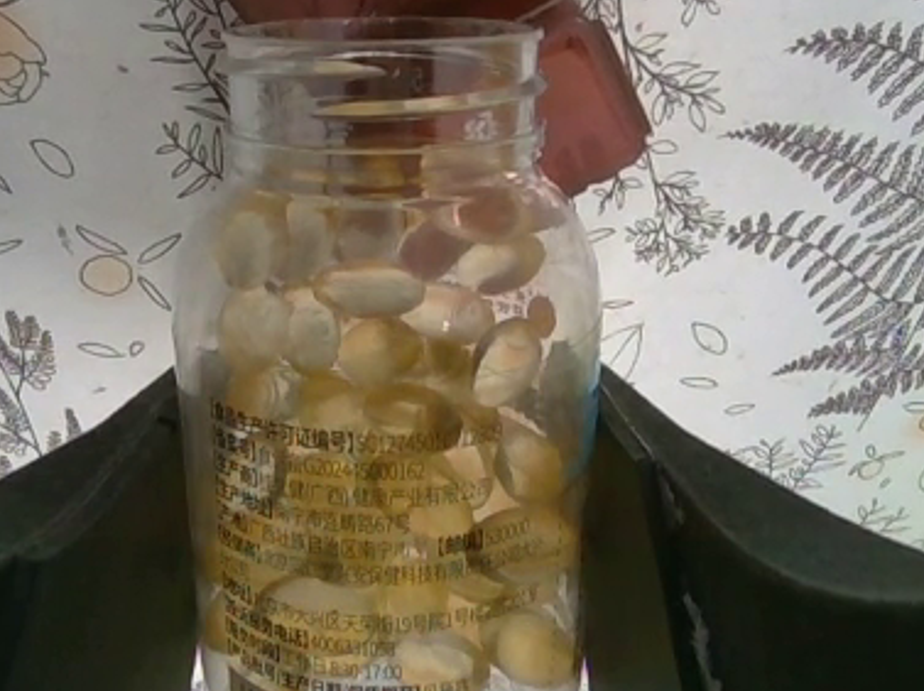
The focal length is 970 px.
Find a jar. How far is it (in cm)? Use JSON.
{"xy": [388, 319], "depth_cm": 9.7}
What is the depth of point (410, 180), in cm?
9.9
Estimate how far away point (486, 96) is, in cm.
10.0
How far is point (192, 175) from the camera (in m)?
0.16
